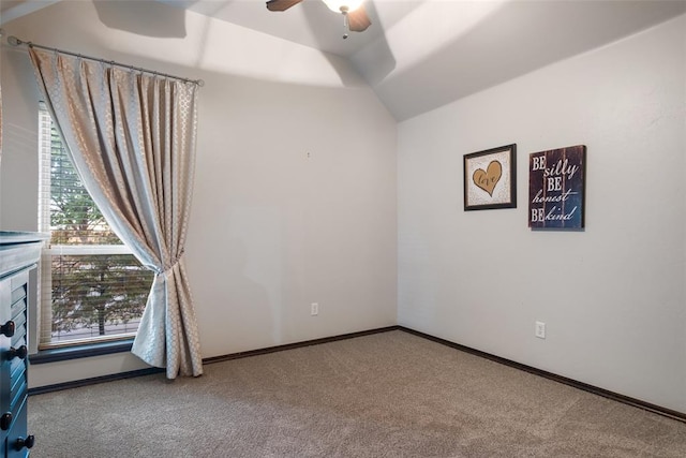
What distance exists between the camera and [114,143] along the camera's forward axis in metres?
2.55

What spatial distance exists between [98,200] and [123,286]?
0.71 metres

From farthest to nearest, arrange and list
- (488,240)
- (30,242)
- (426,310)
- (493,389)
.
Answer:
(426,310), (488,240), (493,389), (30,242)

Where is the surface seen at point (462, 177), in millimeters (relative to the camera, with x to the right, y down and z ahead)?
(1101, -474, 3432)

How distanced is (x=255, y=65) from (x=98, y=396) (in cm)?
279

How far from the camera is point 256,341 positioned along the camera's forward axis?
3.29m

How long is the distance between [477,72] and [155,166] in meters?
2.64

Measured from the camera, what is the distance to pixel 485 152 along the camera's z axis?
321 cm

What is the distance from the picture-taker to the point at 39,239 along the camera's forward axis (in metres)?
1.16

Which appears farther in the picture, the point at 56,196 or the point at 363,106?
the point at 363,106

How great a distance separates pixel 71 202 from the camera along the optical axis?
8.63 feet

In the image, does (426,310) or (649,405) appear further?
(426,310)

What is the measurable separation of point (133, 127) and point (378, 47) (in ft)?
7.26

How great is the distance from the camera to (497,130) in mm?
3119

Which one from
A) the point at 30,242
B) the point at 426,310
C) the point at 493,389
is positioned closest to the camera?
the point at 30,242

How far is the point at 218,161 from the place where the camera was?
3100 millimetres

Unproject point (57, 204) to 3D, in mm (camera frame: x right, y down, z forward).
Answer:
(-1985, -171, 2588)

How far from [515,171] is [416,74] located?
4.21 ft

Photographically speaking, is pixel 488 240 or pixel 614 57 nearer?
pixel 614 57

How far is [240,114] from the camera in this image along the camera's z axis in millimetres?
3209

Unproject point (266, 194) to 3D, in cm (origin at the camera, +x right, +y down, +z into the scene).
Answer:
(-69, -31, 334)

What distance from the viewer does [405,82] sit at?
3.61 meters

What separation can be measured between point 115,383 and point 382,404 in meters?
1.88
